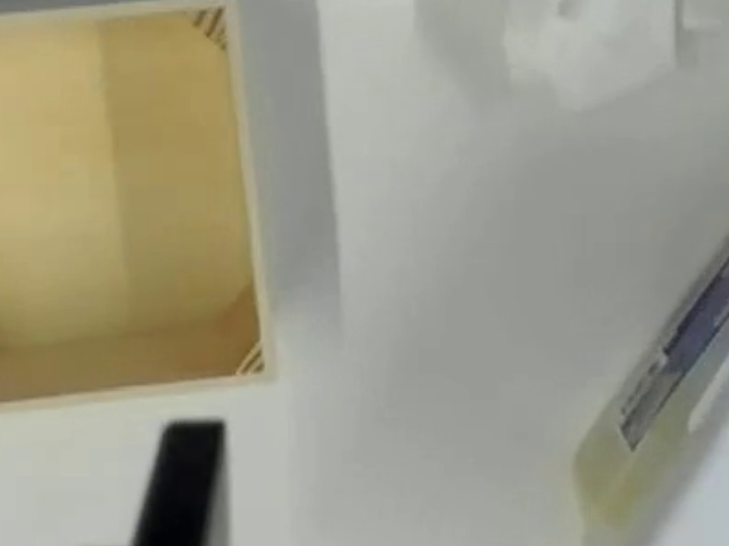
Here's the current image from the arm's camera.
From the lens, pixel (583, 271) is about 53 cm away.
The camera is separated from pixel (689, 95) by 52 cm.
A straight line from pixel (578, 225) to pixel (46, 517) would be 24 cm long.
Pixel (578, 225) appears at a camera distance of 52 cm.
Pixel (726, 302) is at a depth of 49 cm.
